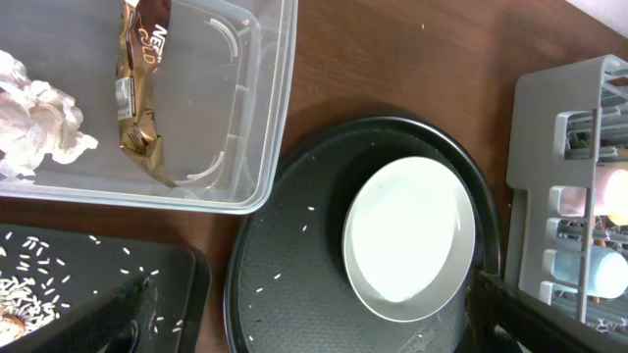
(1) What is the distance between the camera and the surface at [126, 185]?
Solution: 0.260 metres
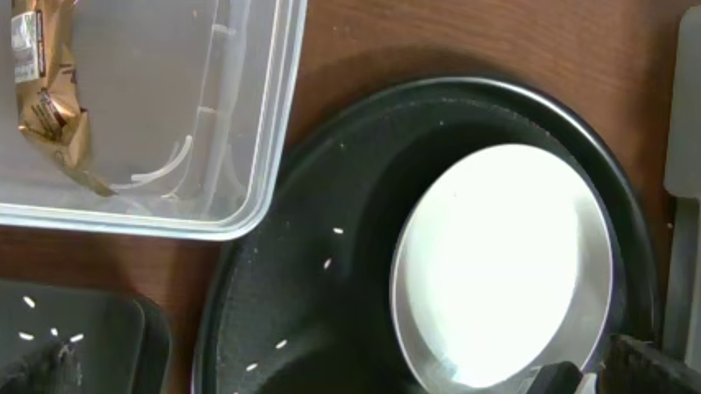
(2) What is the distance between the camera and the surface at [357, 373]?
Solution: 0.340 metres
